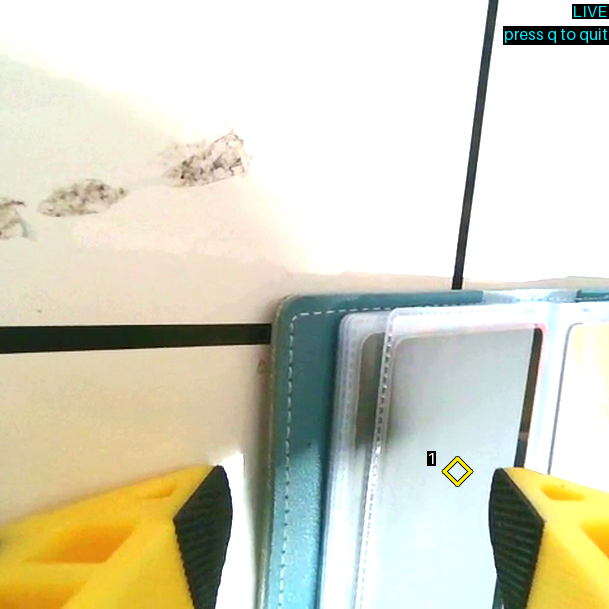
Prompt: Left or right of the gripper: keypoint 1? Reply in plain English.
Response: Keypoint 1 lies to the gripper's right.

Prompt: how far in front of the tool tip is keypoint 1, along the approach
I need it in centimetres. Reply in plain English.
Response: The forward distance from the fingertips along the gripper's axis to keypoint 1 is 2.2 centimetres.

